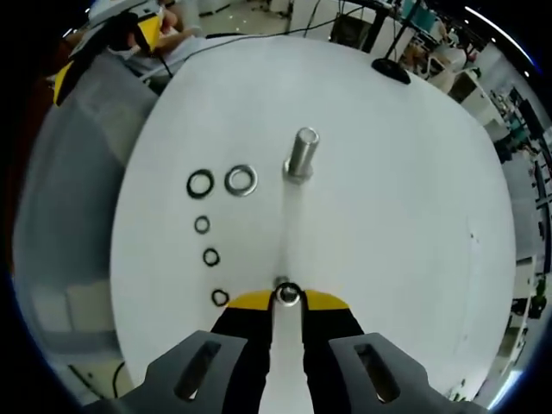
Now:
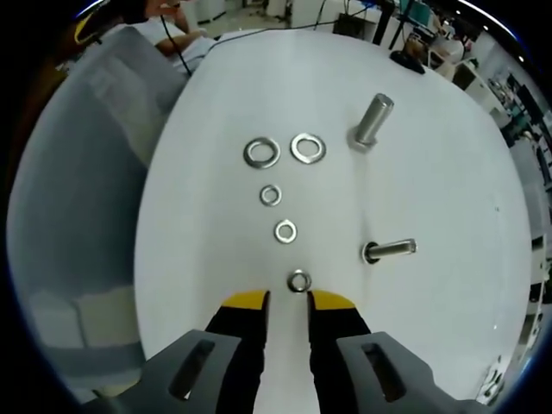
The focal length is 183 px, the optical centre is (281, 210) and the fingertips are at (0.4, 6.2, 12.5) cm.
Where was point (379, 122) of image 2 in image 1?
[308, 157]
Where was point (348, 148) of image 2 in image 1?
[282, 180]
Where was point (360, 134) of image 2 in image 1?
[293, 167]
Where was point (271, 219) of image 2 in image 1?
[201, 245]
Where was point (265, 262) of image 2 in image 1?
[195, 279]
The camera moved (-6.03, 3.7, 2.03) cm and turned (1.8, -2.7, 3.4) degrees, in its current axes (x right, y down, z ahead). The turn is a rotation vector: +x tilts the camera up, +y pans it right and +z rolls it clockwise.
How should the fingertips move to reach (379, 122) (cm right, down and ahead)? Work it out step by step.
Match in image 1: (308, 157)
Lens distortion: too large to triangulate
Depth by eye ≈ 13.2 cm
Right of the camera ≈ 8.7 cm
Down from the camera ≈ -7.9 cm
From the fingertips = (right, down, depth) - fingertips = (8.7, -7.9, 13.2) - (0.4, 6.2, 12.5) = (8.3, -14.1, 0.7) cm
If I closed now, would that point be between the fingertips? no
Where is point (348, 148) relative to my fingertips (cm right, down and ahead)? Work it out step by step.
Match in image 1: (282, 180)
Lens distortion: too large to triangulate
Depth by eye ≈ 17.1 cm
Right of the camera ≈ 6.8 cm
Down from the camera ≈ -6.4 cm
From the fingertips = (right, down, depth) - fingertips = (6.8, -6.4, 17.1) - (0.4, 6.2, 12.5) = (6.4, -12.6, 4.6) cm
If I closed now, would that point be between the fingertips? no
